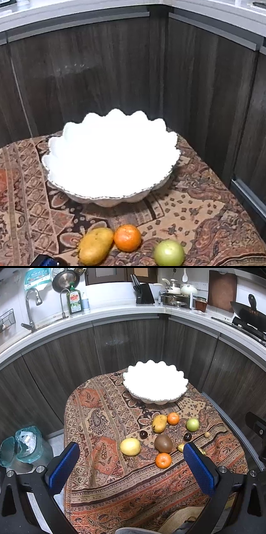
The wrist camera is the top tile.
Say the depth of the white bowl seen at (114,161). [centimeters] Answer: approx. 60.1 centimeters
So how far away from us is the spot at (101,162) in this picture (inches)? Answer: approx. 23.8 inches
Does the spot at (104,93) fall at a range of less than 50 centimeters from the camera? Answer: no
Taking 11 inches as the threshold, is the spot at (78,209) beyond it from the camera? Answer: yes
